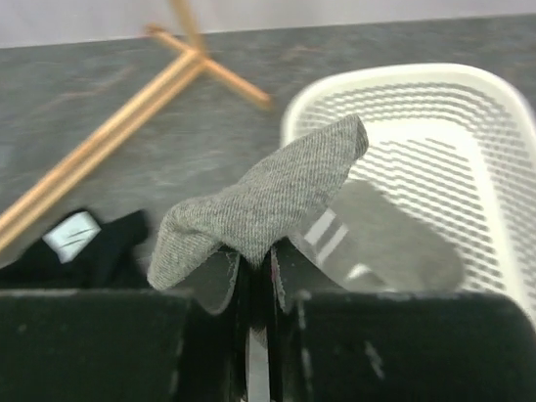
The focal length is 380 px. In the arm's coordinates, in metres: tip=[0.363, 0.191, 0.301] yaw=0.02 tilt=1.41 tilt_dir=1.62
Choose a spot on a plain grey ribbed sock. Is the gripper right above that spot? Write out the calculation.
Plain grey ribbed sock: pixel (265, 195)
Where the gripper would land: (312, 327)
Offset right in the picture ≈ 0.010 m (measured parallel to the ground, though from here the point appears left of the landing spot)
Offset up in the picture ≈ -0.009 m (measured parallel to the ground, though from here the point appears above the landing spot)
Picture right, in the arm's axes = (cos(yaw), sin(yaw)) = (cos(0.02), sin(0.02)) = (1.000, 0.020)
Picture up, in the arm's axes = (-sin(yaw), cos(yaw)) = (-0.020, 1.000)
Move = offset right × picture right + offset up × picture up = 0.010 × (1.000, 0.020) + (-0.009) × (-0.020, 1.000) = (0.010, -0.009) m
New position = tip + move = (0.363, 0.191) + (0.010, -0.009) = (0.373, 0.182) m
Distance to move = √(0.010² + (-0.009)²) = 0.013 m
Lined up (within 0.02 m)? 0.013 < 0.02, so yes
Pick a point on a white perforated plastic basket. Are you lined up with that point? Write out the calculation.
White perforated plastic basket: pixel (500, 138)
Where the gripper would land: (312, 327)
Offset right in the picture ≈ 0.214 m
Offset up in the picture ≈ 0.171 m
Picture right, in the arm's axes = (cos(yaw), sin(yaw)) = (cos(0.02), sin(0.02)) = (1.000, 0.020)
Picture up, in the arm's axes = (-sin(yaw), cos(yaw)) = (-0.020, 1.000)
Move = offset right × picture right + offset up × picture up = 0.214 × (1.000, 0.020) + 0.171 × (-0.020, 1.000) = (0.211, 0.175) m
New position = tip + move = (0.363, 0.191) + (0.211, 0.175) = (0.574, 0.366) m
Distance to move = √(0.211² + 0.175²) = 0.274 m
Lined up (within 0.02 m)? 0.274 ≥ 0.02, so no
